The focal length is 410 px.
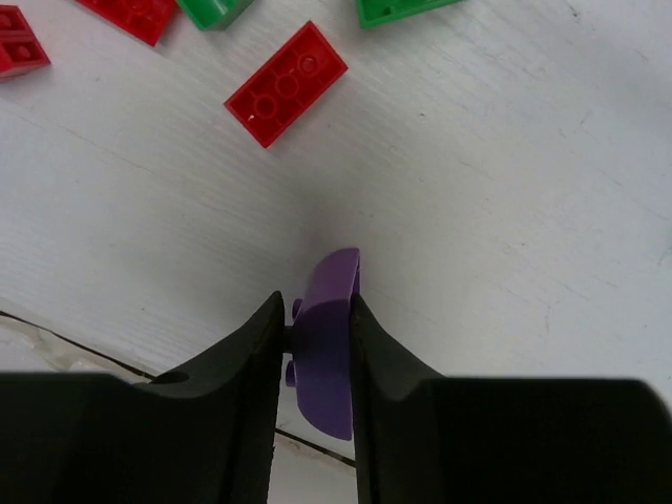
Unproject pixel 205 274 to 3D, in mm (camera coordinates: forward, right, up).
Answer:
(157, -50, -6)

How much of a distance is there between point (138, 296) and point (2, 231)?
0.05 meters

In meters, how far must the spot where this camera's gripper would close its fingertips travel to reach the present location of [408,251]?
0.04

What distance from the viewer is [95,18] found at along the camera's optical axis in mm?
116

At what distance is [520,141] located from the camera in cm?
12.6

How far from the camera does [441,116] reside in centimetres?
12.4

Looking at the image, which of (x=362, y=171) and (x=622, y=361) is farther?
(x=622, y=361)

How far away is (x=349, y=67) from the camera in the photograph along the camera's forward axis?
118 millimetres

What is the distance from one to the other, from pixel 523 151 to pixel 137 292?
0.491ft

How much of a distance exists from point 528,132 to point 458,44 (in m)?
0.03

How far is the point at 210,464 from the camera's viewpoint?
61 mm

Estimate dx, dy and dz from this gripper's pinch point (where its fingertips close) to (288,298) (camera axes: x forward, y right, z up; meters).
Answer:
(0.010, -0.012, 0.001)

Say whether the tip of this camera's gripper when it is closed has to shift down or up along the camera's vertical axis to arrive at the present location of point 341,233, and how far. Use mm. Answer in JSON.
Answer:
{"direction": "up", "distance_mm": 25}

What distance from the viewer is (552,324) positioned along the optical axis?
15.9 centimetres

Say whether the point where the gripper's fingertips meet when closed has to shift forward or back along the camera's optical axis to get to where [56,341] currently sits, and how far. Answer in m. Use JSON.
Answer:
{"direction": "forward", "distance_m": 0.026}

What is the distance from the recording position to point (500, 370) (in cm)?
17.1

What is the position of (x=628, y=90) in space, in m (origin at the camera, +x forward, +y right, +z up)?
(0.117, 0.084, 0.048)

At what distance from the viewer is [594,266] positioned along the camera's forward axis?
0.14 metres

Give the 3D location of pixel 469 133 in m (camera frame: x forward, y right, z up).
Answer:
(0.126, 0.041, 0.038)

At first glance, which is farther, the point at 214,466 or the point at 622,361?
the point at 622,361

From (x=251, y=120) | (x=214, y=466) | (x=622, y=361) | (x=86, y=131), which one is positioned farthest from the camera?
(x=622, y=361)

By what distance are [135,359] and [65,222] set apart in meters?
0.07

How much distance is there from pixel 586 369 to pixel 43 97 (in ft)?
0.73

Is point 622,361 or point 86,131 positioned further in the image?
point 622,361

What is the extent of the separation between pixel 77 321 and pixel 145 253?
5.1 centimetres

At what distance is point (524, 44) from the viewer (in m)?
0.11

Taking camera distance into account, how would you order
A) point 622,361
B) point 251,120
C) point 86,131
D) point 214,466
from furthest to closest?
point 622,361
point 86,131
point 251,120
point 214,466
